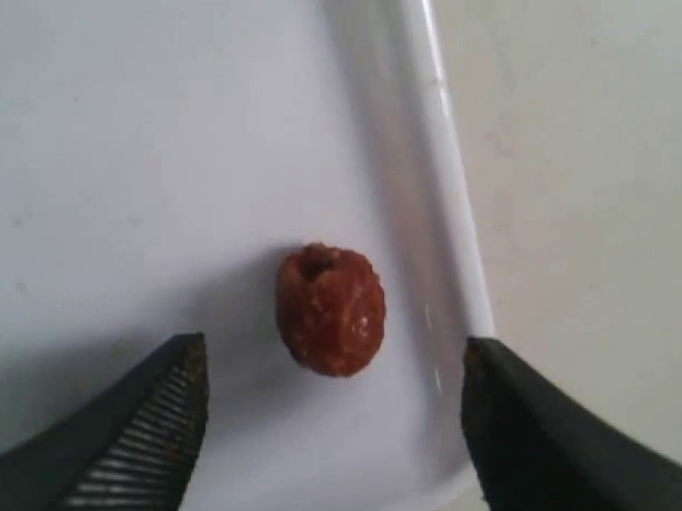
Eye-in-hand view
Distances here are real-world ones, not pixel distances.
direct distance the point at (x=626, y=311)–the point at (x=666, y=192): 0.036 metres
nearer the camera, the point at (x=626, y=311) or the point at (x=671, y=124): the point at (x=671, y=124)
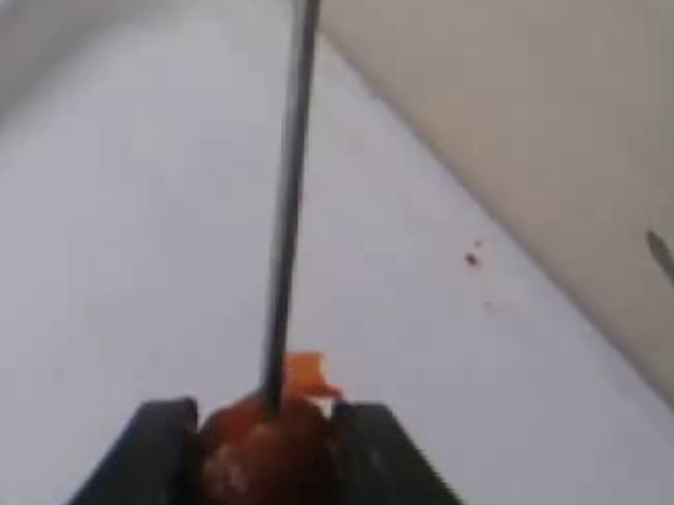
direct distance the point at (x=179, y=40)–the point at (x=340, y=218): 0.045 metres
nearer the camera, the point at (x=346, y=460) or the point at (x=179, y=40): the point at (x=346, y=460)
